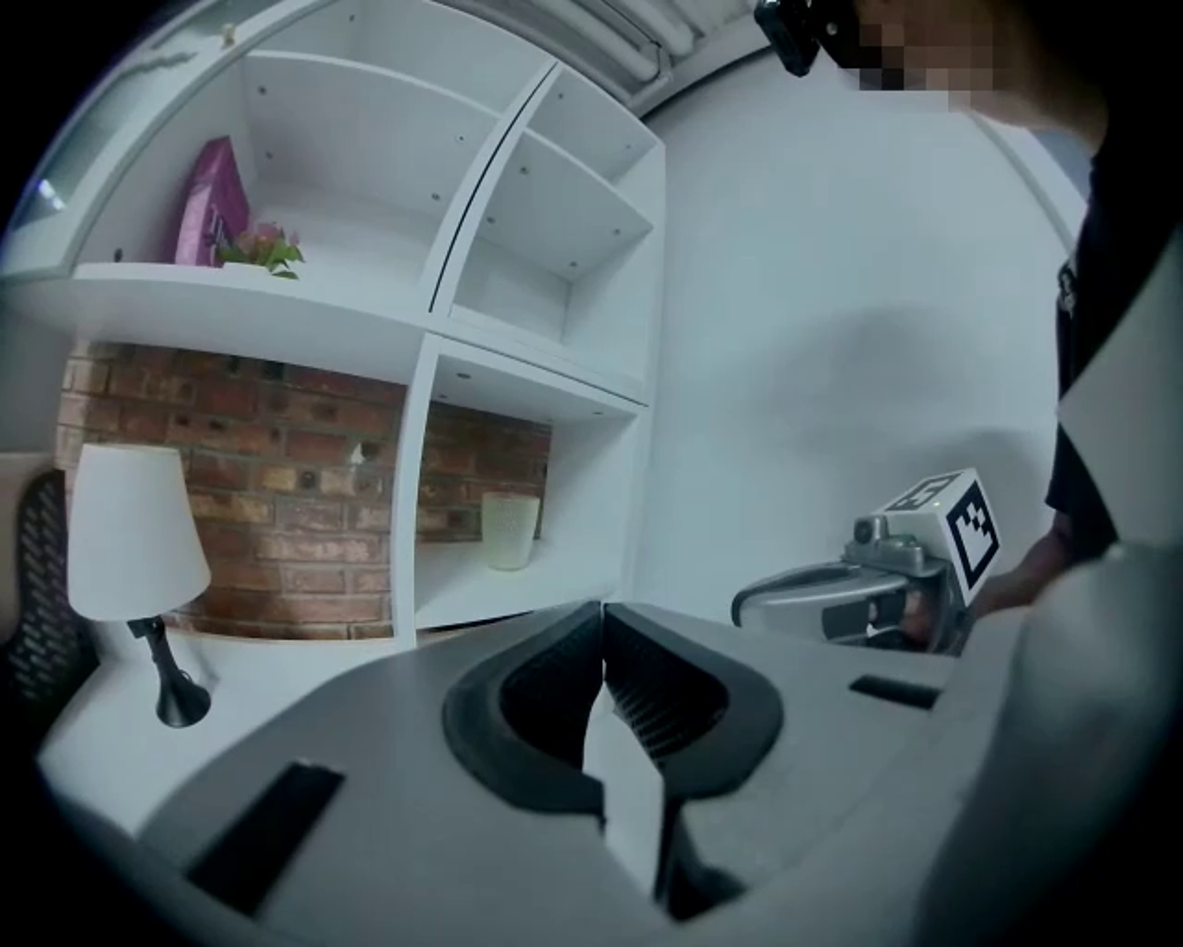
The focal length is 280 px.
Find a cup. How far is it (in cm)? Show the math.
Pixel: (509, 529)
Edge pixels: (481, 531), (535, 531)
Span in the image = 535 - 481 = 54 px
Real span: about 6.9 cm
Distance from the camera = focal length * real span / span in the image = 280 * 6.9 / 54 = 35.8 cm
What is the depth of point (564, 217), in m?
0.374
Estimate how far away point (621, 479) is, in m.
0.391
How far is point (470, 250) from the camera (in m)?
0.404
